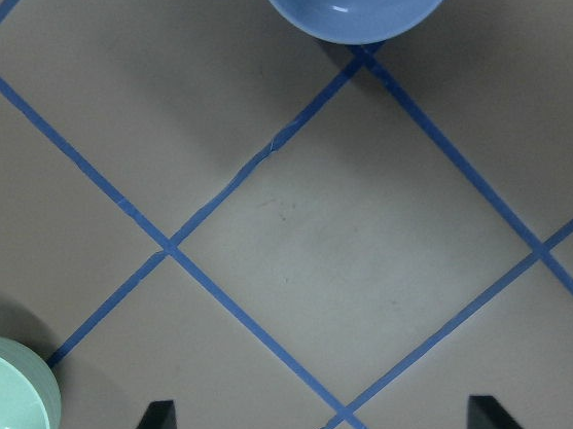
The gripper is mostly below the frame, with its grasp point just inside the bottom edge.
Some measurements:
1. What's the depth to the blue bowl at <334, 14>? (Unit: centimeters) No need to be exact.
38 centimetres
2. Alignment to the blue bowl at <334, 14>, two components please: lateral and vertical. (Unit: centimeters) No need to be exact.
Right 3 centimetres, up 21 centimetres
